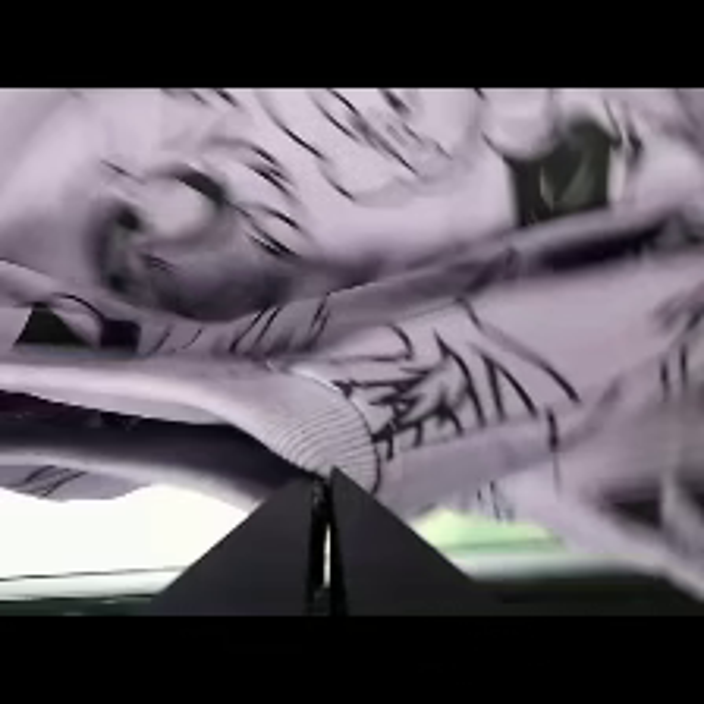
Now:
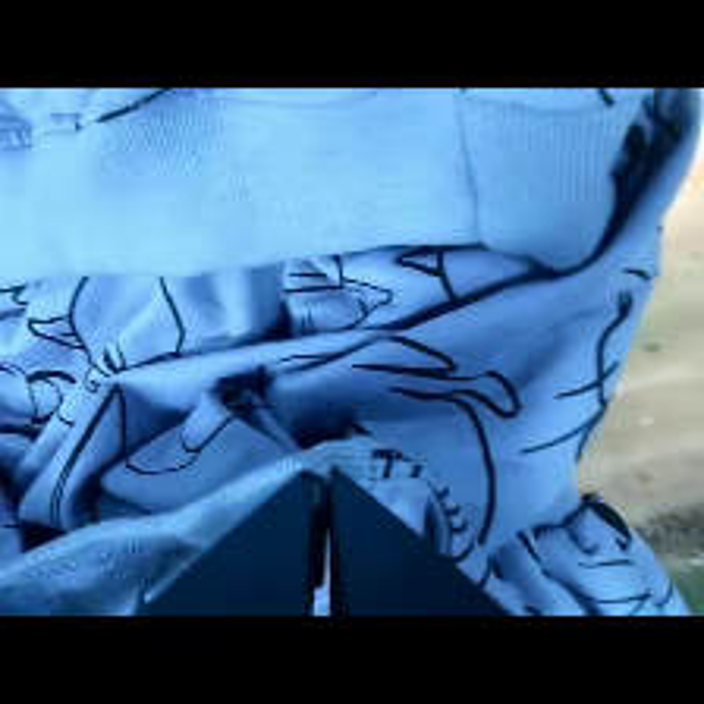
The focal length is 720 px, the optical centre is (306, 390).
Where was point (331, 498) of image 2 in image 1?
on the gripper
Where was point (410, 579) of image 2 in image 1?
on the gripper
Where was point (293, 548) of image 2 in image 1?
on the gripper
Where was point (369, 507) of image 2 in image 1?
on the gripper
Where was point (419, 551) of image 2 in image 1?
on the gripper
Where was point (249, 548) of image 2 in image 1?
on the gripper
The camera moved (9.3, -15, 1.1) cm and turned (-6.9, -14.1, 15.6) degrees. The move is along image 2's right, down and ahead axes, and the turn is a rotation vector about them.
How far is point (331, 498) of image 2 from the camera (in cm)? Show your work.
Match in image 1: it moves with the camera, so can't triangulate
Estimated depth ≈ 18.1 cm
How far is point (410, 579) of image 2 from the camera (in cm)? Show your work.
Match in image 1: it moves with the camera, so can't triangulate
Estimated depth ≈ 13.4 cm
